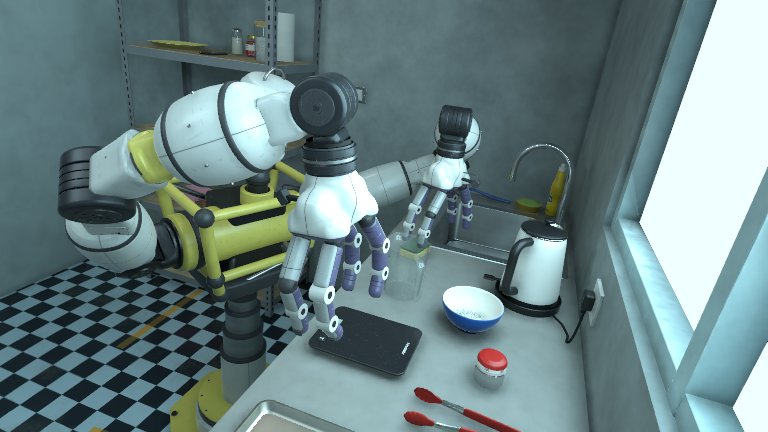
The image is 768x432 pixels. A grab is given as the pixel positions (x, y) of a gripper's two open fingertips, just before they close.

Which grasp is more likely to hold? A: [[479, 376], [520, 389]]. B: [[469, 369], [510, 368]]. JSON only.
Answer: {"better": "B", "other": "slips"}

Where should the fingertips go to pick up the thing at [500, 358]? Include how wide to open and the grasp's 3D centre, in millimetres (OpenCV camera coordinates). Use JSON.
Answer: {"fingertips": [[470, 362], [510, 375]], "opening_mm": 81, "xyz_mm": [219, 315, 914]}

